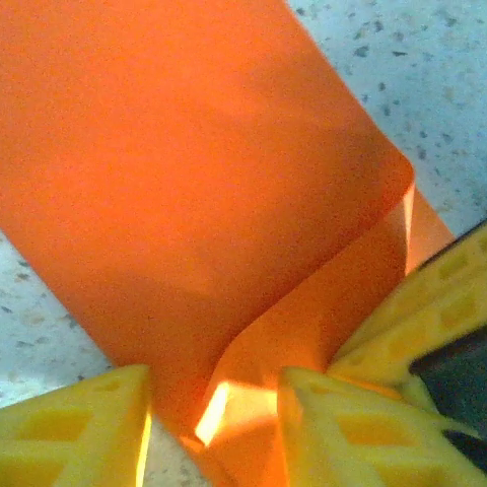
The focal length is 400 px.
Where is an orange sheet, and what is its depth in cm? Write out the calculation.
Location: (174, 156)
Opposite edges: (53, 290), (328, 66)
Apparent span = sqrt((328 - 53)^2 + (290 - 66)^2) = 355 px
True span: about 9.7 cm
Depth = focal length * true span / apparent span = 400 * 9.7 / 355 = 10.9 cm
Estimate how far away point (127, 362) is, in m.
0.099
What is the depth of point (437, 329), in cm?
7.0
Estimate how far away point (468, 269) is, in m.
0.082
